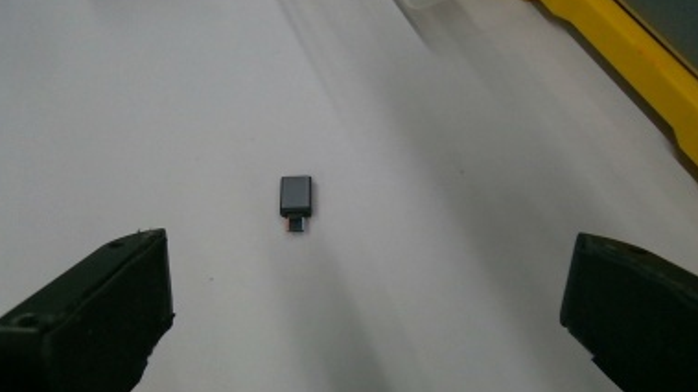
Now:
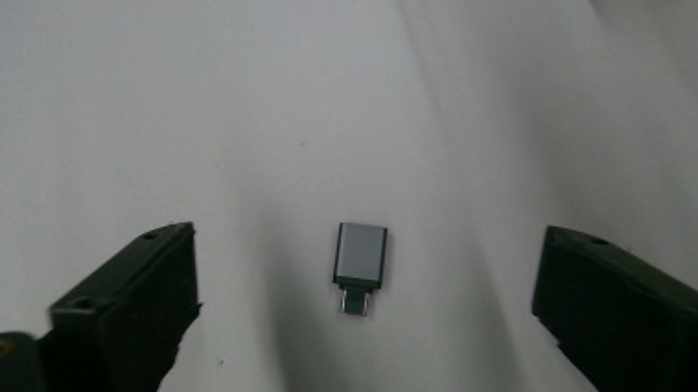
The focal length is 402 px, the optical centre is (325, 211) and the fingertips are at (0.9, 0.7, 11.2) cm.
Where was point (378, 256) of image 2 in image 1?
[307, 193]
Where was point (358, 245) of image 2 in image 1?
[293, 189]
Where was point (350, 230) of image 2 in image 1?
[288, 181]
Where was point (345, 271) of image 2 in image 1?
[286, 205]
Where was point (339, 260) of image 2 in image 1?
[282, 199]
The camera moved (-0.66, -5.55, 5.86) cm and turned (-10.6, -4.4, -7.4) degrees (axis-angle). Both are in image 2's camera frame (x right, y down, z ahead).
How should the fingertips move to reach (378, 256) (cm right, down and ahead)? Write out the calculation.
In image 1: (307, 193)
Lens distortion: small
With the camera's turn undone = (307, 193) rotated by (10.6, 4.4, 7.4) degrees = (345, 117)
Parallax in y = 117 - 256 = -139 px
Pixels from centre = 117 - 211 = -94 px
Depth = (focal length * move down - pixels from centre * move ahead) / parallax = (402 * (-5.55) - (-94) * 5.86) / (-139) = (-2231.1 - (-550.84)) / (-139) = -1680.26 / (-139) = 12.1 cm
Right of the camera = (x - centre x) * depth / focal length = (378 - 325) * 12.1 / 402 = 1.6 cm
Down from the camera = (y - centre y) * depth / focal length = (256 - 211) * 12.1 / 402 = 1.4 cm
Offset = (right, down, depth) - fingertips = (1.6, 1.4, 12.1) - (0.9, 0.7, 11.2) = (0.7, 0.7, 0.9) cm
Between the fingers? maybe
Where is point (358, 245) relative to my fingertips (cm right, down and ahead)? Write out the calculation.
In image 1: (293, 189)
Lens distortion: small
With the camera's turn undone = (293, 189) rotated by (10.6, 4.4, 7.4) degrees = (332, 111)
Parallax in y = 111 - 245 = -134 px
Pixels from centre = 111 - 211 = -100 px
Depth = (focal length * move down - pixels from centre * move ahead) / parallax = (402 * (-5.55) - (-100) * 5.86) / (-134) = (-2231.1 - (-586)) / (-134) = -1645.1 / (-134) = 12.3 cm
Right of the camera = (x - centre x) * depth / focal length = (358 - 325) * 12.3 / 402 = 1.0 cm
Down from the camera = (y - centre y) * depth / focal length = (245 - 211) * 12.3 / 402 = 1.0 cm
Offset = (right, down, depth) - fingertips = (1.0, 1.0, 12.3) - (0.9, 0.7, 11.2) = (0.1, 0.3, 1.1) cm
Between the fingers? maybe
